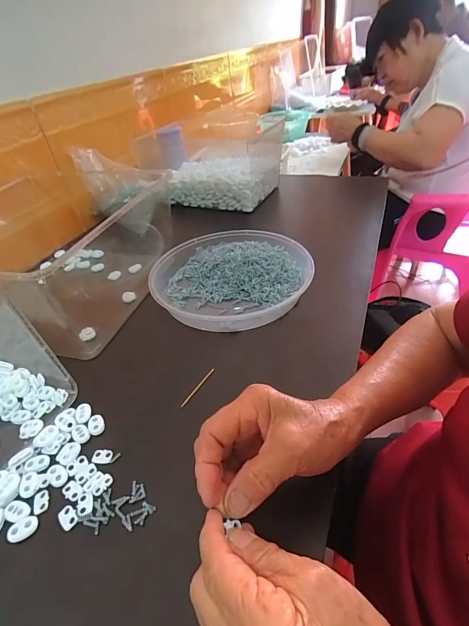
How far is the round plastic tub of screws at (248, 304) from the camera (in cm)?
49.7
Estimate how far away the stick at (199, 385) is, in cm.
37.0
